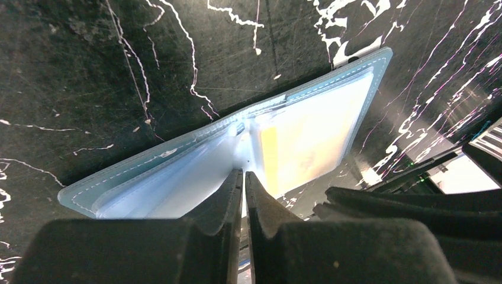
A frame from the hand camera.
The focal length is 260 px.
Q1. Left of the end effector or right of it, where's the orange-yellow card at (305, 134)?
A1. Right, no doubt.

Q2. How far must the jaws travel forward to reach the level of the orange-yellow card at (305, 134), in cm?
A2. Close to 1.8 centimeters.

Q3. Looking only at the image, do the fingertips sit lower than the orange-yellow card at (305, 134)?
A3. Yes.

